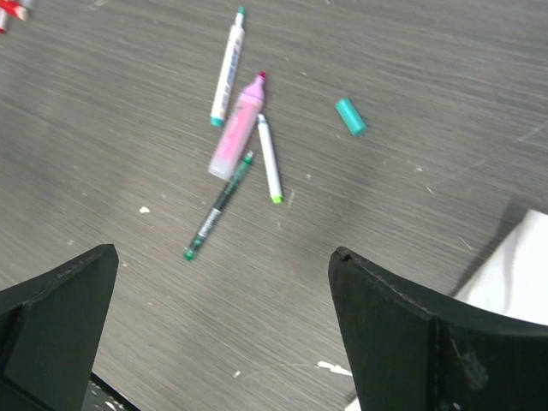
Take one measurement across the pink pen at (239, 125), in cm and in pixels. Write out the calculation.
Actual size ≈ 10.2 cm
Endpoints: (217, 176), (263, 72)
Size in the image = √((263 − 217)² + (176 − 72)²) = 114 px
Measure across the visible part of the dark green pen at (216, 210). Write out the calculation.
Actual size ≈ 12.0 cm
Endpoints: (187, 259), (252, 152)
Size in the image = √((252 − 187)² + (259 − 152)²) = 125 px
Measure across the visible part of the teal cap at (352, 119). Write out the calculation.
Actual size ≈ 3.2 cm
Endpoints: (340, 100), (361, 133)
Size in the image = √((361 − 340)² + (133 − 100)²) = 39 px
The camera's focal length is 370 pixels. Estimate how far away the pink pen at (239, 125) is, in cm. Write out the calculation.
Depth = focal length × actual size ÷ size in the image = 370 × 10.2 ÷ 114 = 33.1 cm
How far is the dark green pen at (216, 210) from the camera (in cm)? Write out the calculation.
Depth = focal length × actual size ÷ size in the image = 370 × 12.0 ÷ 125 = 35.5 cm
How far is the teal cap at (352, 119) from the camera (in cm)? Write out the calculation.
Depth = focal length × actual size ÷ size in the image = 370 × 3.2 ÷ 39 = 30.4 cm
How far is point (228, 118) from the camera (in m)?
0.35
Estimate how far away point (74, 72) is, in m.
0.42
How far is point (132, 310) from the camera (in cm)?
39.0
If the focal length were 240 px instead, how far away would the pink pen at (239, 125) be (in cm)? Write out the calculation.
Depth = focal length × actual size ÷ size in the image = 240 × 10.2 ÷ 114 = 21.5 cm
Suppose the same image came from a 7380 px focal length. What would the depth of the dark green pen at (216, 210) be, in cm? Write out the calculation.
Depth = focal length × actual size ÷ size in the image = 7380 × 12.0 ÷ 125 = 708.5 cm
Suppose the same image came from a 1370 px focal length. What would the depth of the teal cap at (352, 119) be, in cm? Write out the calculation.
Depth = focal length × actual size ÷ size in the image = 1370 × 3.2 ÷ 39 = 112.4 cm
